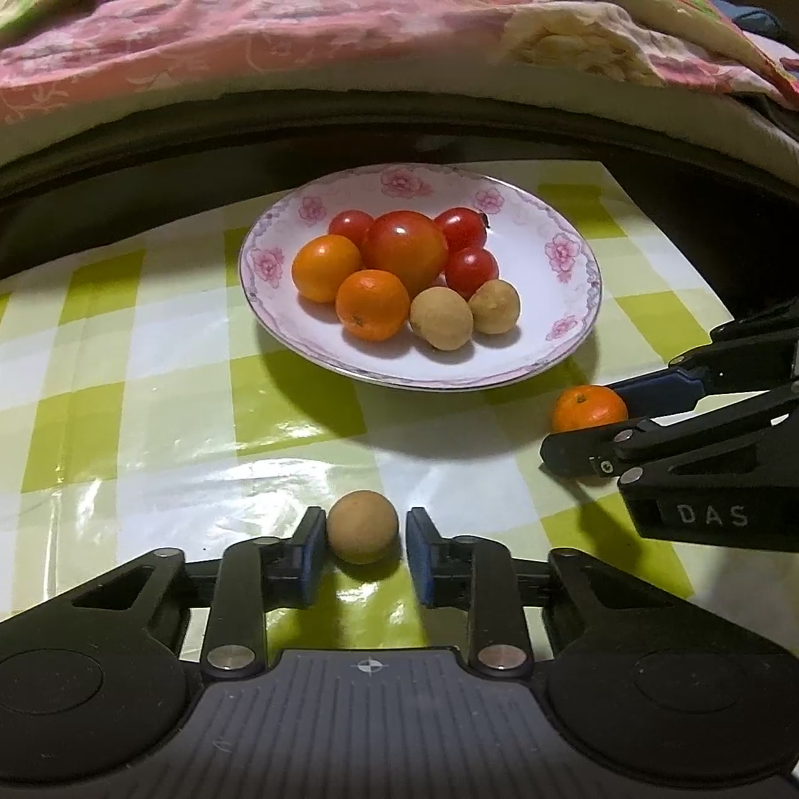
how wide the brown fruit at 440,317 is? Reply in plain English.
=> That'd be about 30 millimetres.
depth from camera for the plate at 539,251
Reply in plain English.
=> 238 millimetres, roughly.
